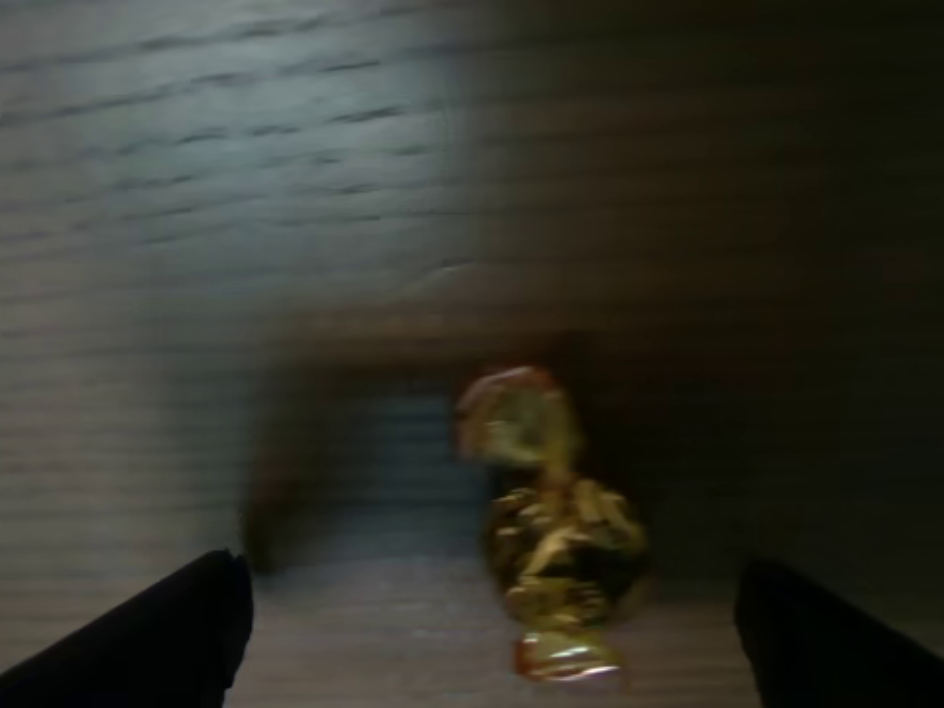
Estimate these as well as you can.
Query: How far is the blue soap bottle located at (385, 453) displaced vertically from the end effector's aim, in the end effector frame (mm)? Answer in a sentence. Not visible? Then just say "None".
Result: None
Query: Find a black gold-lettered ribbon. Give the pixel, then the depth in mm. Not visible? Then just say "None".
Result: None
